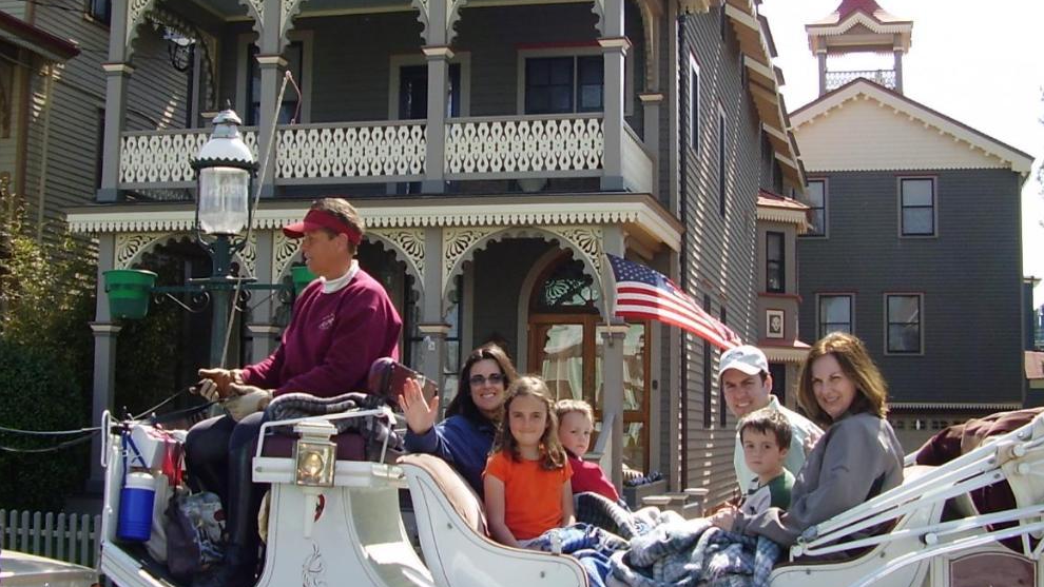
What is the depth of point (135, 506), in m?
5.078
